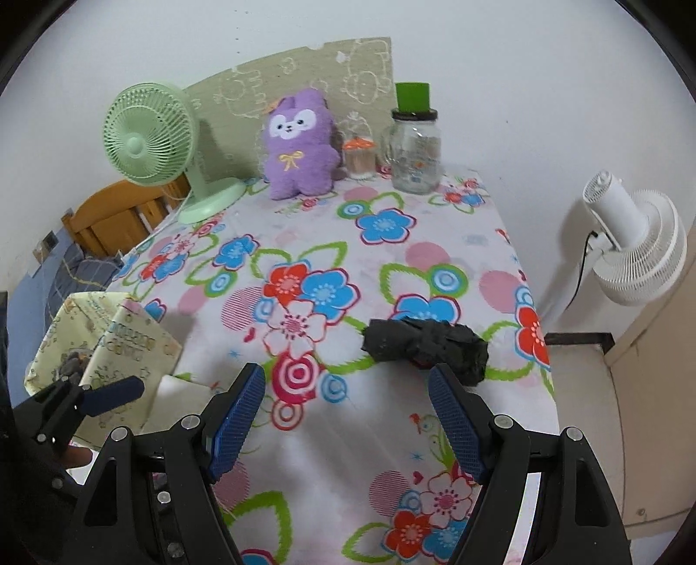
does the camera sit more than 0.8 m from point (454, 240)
No

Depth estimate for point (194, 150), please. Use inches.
14.5 in

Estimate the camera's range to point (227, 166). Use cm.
56.4 cm

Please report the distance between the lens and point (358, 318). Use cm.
26.2 cm

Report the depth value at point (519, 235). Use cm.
56.8 cm

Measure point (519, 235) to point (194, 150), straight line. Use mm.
745 mm

